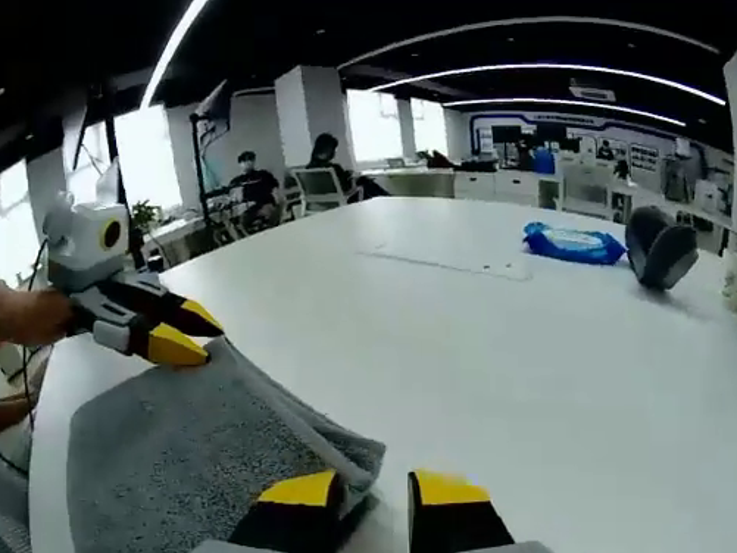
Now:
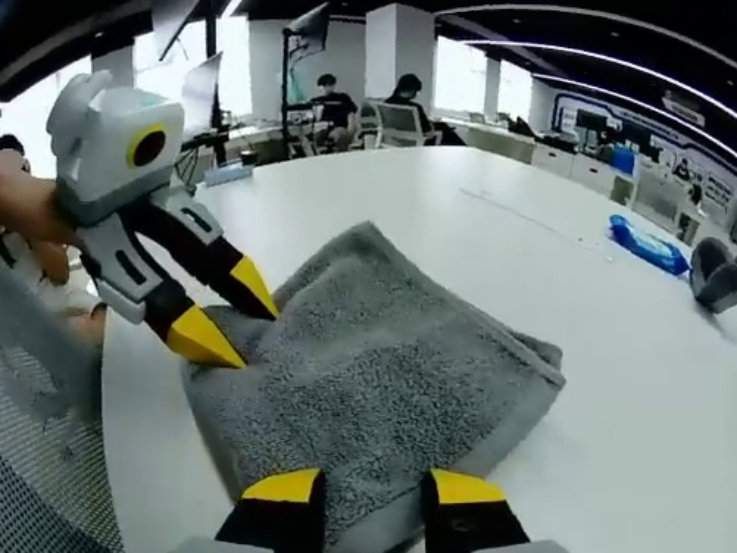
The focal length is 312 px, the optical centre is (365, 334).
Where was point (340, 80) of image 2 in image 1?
[258, 155]
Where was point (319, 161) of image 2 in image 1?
[224, 252]
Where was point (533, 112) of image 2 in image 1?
[450, 142]
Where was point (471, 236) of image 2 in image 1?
[350, 307]
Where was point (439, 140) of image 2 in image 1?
[361, 195]
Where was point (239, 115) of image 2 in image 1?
[169, 208]
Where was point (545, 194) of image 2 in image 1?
[452, 227]
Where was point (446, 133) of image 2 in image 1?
[367, 186]
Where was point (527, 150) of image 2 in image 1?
[449, 181]
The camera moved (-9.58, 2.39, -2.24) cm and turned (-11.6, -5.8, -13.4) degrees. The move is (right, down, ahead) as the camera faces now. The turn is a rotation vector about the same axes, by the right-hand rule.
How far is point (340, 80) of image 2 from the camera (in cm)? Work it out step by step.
Same point in image 1: (258, 155)
Lens distortion: too large to triangulate
Depth ≈ 353.6 cm
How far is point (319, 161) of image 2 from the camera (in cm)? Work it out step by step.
Same point in image 1: (224, 252)
Lens distortion: too large to triangulate
Depth ≈ 69.5 cm
